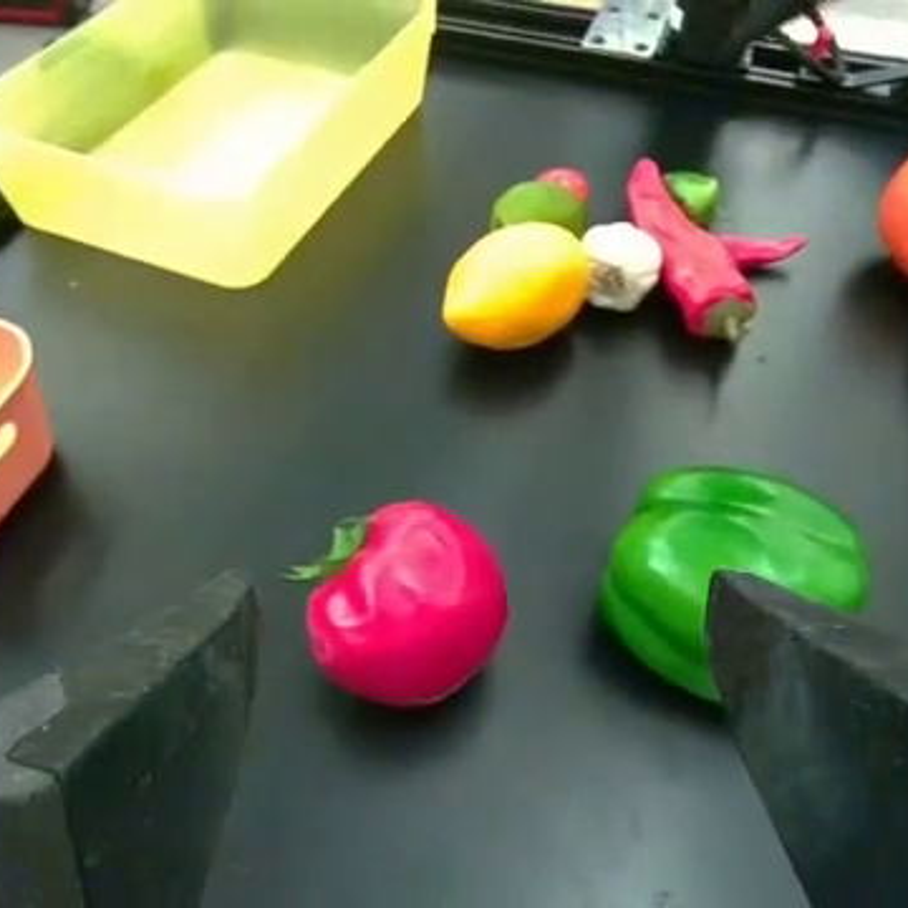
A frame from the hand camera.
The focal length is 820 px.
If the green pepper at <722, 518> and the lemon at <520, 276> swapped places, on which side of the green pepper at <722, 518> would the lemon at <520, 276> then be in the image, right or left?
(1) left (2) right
(2)
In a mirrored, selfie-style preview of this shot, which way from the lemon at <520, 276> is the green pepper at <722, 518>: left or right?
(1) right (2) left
(2)
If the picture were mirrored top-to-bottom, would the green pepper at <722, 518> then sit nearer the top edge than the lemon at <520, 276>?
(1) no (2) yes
(2)
